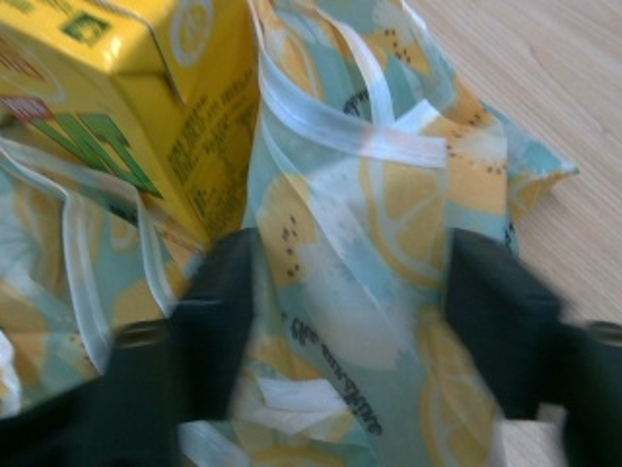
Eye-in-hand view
Q: Camera-to-pixel (413, 170) range in centimeters? Leave out the unit.
A: 9.3
Q: Length of the straight line joining pixel (422, 234) and pixel (372, 240) in centimeters? Leave out the unit.
A: 1.2
Q: Has pixel (273, 224) got more than 22 centimetres of space between it and the camera?
A: No
